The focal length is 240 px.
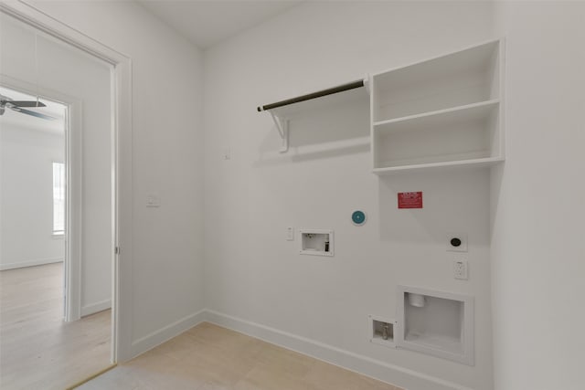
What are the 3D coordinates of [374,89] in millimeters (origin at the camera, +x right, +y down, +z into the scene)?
(516, -664, 1530)

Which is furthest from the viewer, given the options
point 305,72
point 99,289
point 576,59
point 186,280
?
point 99,289

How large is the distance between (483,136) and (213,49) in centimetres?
263

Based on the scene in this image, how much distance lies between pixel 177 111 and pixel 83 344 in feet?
7.50

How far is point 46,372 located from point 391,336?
8.24ft

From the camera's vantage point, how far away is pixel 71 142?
2717 millimetres

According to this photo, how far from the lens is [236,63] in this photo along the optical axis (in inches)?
96.8

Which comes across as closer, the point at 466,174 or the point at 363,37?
the point at 466,174

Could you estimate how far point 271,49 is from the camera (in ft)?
7.35

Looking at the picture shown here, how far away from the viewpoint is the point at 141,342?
2.02 meters

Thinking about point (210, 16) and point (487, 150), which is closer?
point (487, 150)

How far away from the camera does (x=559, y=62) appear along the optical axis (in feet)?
1.98

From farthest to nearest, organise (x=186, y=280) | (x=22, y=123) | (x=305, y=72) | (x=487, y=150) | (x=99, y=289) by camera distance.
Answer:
(x=22, y=123), (x=99, y=289), (x=186, y=280), (x=305, y=72), (x=487, y=150)

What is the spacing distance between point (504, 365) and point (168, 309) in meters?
2.45

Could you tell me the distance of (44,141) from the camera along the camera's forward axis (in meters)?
5.30

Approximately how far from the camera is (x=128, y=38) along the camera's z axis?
2012 mm

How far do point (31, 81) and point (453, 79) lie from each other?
3967mm

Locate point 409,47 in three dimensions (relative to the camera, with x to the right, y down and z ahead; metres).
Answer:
(0.80, -1.00, 1.66)

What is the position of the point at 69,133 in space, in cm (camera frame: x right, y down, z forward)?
(-248, -68, 270)

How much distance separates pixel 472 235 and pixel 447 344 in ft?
2.33

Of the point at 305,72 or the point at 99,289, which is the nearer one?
the point at 305,72

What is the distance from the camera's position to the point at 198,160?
2.62m

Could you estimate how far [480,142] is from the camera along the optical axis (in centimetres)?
144
